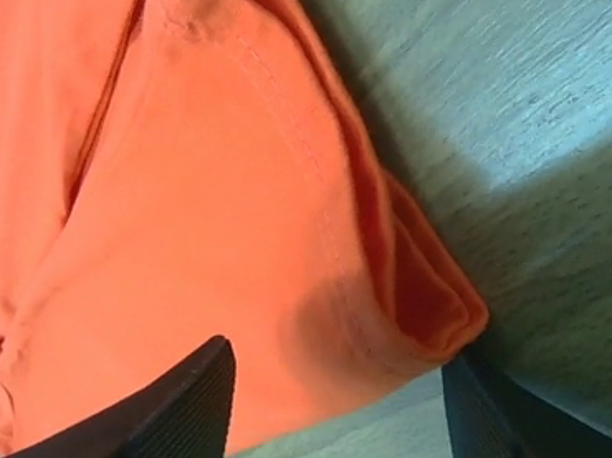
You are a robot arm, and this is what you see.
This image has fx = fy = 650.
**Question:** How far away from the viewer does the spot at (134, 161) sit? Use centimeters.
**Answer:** 20.4 cm.

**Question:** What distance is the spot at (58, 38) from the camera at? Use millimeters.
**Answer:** 204 mm.

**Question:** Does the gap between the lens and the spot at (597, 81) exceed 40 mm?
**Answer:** Yes.

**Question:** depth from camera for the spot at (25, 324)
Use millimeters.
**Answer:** 361 mm.

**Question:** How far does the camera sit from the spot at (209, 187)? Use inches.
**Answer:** 7.1 in.

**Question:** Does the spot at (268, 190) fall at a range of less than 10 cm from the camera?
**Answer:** No.

